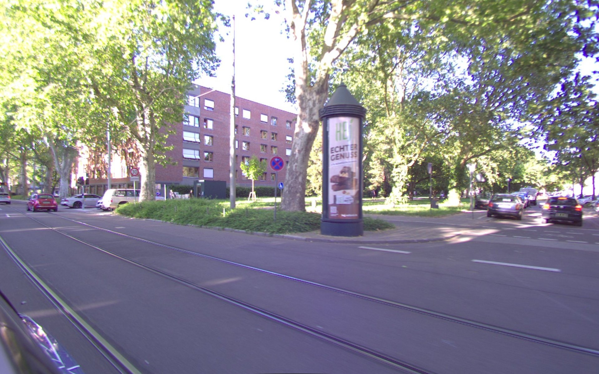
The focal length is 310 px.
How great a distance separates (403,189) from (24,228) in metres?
29.3

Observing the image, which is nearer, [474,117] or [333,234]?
[333,234]

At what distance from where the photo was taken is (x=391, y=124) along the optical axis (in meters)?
27.9

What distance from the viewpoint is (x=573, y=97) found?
16839 millimetres

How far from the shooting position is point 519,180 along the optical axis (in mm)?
73054

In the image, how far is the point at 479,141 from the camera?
23.2 metres

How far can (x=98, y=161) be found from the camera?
65.5 m

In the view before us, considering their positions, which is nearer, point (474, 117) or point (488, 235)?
point (488, 235)

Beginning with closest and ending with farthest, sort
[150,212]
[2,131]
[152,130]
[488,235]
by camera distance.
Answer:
[488,235] < [150,212] < [152,130] < [2,131]

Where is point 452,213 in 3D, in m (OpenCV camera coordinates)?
(10.13, 1.75, 19.95)

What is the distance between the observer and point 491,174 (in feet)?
228

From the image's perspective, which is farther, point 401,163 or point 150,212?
point 401,163

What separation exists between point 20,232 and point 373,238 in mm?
13328

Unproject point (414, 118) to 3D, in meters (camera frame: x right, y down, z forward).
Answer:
(9.39, -5.17, 24.41)

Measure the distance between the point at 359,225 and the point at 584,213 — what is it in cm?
1255

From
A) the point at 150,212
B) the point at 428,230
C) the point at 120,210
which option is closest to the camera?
the point at 428,230

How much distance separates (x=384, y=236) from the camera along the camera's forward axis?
10485mm

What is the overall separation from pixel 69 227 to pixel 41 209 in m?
15.0

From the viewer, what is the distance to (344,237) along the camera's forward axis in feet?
33.8

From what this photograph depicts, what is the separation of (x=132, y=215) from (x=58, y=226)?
6.19 metres

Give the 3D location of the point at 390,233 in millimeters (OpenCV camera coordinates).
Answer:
(3421, 1655, 11095)

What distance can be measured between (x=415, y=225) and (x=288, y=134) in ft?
208

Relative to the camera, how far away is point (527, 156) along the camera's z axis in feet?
119
